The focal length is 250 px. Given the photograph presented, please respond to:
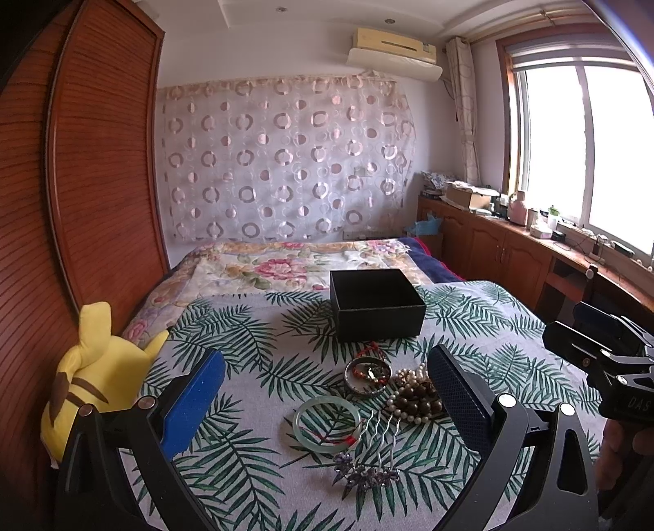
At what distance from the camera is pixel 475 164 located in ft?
5.942

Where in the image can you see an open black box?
(376,304)

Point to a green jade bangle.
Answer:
[327, 423]

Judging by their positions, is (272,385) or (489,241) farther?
(489,241)

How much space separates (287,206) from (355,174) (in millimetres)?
666

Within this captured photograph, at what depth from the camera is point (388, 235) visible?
233.8 centimetres

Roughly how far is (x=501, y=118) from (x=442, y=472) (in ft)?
7.767

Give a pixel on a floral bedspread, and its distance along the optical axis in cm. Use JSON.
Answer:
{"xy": [294, 266], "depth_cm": 130.4}

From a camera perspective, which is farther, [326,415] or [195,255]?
[195,255]

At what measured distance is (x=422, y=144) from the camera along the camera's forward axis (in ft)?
6.668

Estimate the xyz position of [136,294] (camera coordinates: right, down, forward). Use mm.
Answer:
(-852, 74, 891)

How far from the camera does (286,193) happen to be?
2.063 m

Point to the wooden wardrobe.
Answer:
(82,184)

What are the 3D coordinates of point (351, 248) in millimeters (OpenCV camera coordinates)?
(148, -178, 1515)

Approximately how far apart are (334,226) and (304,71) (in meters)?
1.473

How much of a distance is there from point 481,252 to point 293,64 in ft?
7.045

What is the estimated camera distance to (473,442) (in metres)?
0.060

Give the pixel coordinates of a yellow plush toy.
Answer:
(94, 376)

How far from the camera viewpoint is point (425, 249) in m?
1.529

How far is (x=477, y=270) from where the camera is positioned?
157.0cm

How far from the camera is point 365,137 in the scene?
6.368ft

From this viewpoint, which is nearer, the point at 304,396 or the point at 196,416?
the point at 196,416
